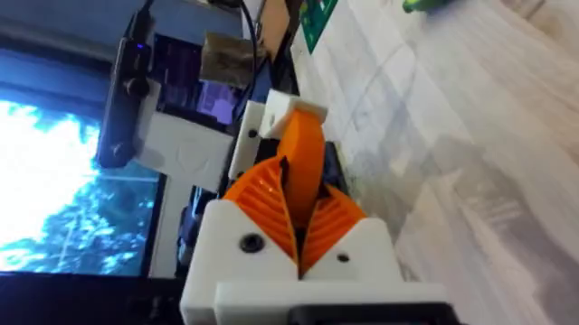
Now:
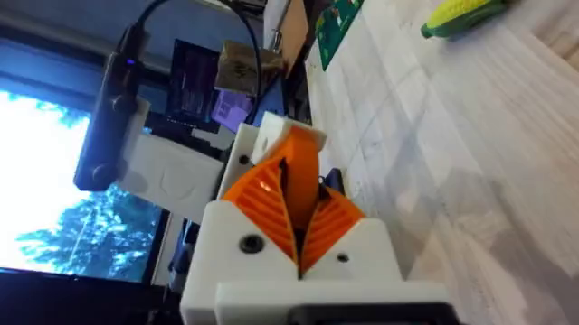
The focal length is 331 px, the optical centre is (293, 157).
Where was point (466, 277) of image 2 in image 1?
[456, 215]
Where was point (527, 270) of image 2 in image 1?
[506, 199]
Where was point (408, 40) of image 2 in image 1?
[390, 18]
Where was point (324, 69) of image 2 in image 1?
[310, 53]
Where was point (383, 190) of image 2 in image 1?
[376, 154]
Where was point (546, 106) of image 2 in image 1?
[515, 62]
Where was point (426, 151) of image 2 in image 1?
[414, 114]
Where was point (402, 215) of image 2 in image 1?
[395, 174]
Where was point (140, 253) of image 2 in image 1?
[131, 254]
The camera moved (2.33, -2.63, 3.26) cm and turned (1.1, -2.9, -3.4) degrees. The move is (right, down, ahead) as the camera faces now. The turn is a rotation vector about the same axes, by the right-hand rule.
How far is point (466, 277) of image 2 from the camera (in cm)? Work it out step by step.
Same point in image 1: (456, 215)
Lens distortion: small
With the camera's turn undone = (456, 215) rotated by (-1.1, 2.9, 3.4) degrees = (474, 234)
Disparity in y = 234 - 277 = -43 px
Pixels from centre = 234 - 157 = 77 px
Depth = (focal length * move down - pixels from centre * move ahead) / disparity = (331 * (-2.63) - 77 * 3.26) / (-43) = (-870.53 - 251.02) / (-43) = -1121.55 / (-43) = 26.1 cm
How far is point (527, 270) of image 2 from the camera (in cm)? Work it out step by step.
Same point in image 1: (506, 199)
Lens distortion: small
With the camera's turn undone = (506, 199) rotated by (-1.1, 2.9, 3.4) degrees = (528, 221)
Disparity in y = 221 - 270 = -49 px
Pixels from centre = 221 - 157 = 64 px
Depth = (focal length * move down - pixels from centre * move ahead) / disparity = (331 * (-2.63) - 64 * 3.26) / (-49) = (-870.53 - 208.64) / (-49) = -1079.17 / (-49) = 22.0 cm
